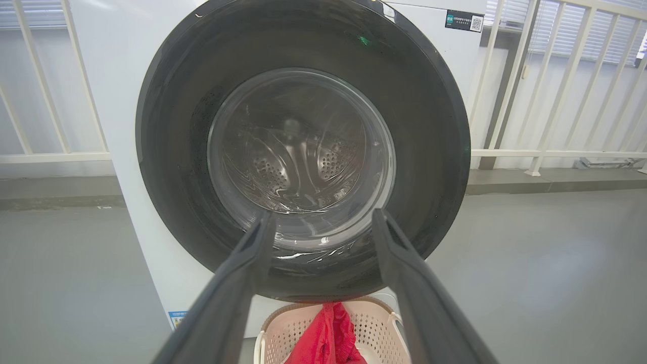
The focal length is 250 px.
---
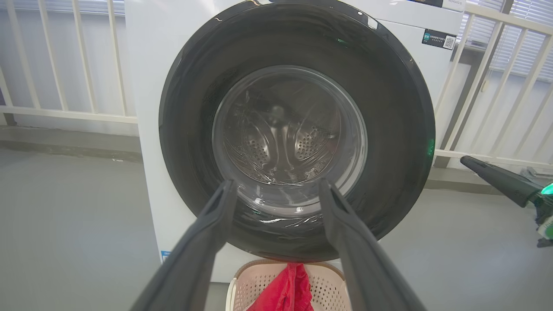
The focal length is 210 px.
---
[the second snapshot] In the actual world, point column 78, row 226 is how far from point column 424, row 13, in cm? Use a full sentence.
The estimated distance from point column 424, row 13 to point column 78, row 226 is 121.7 centimetres.

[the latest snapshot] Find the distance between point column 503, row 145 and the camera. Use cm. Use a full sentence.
The estimated depth of point column 503, row 145 from the camera is 141.1 centimetres.

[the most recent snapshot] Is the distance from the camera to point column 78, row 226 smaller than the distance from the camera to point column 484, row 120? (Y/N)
Y.

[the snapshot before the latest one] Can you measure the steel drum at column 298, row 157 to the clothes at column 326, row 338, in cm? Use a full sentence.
Measured in 3D, the distance from the steel drum at column 298, row 157 to the clothes at column 326, row 338 is 33.5 centimetres.

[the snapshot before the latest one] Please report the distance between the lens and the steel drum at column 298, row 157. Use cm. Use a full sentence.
In camera coordinates, the steel drum at column 298, row 157 has a depth of 44.6 centimetres.

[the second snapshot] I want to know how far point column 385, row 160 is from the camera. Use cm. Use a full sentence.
Measured from the camera, point column 385, row 160 is 38.1 centimetres away.

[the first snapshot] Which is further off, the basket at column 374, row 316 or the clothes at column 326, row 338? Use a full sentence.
Comparing the clothes at column 326, row 338 and the basket at column 374, row 316, the more distant object is the basket.

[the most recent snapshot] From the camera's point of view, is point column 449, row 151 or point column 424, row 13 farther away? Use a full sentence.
Of point column 424, row 13 and point column 449, row 151, the more distant from the viewpoint is point column 449, row 151.

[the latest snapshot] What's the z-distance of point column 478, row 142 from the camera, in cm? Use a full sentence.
Along the camera's viewing axis, point column 478, row 142 is 143.4 centimetres out.

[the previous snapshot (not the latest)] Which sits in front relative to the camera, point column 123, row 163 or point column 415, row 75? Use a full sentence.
Of point column 123, row 163 and point column 415, row 75, the one in front from the camera's view is point column 415, row 75.

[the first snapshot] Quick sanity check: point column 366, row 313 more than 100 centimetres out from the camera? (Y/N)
N.

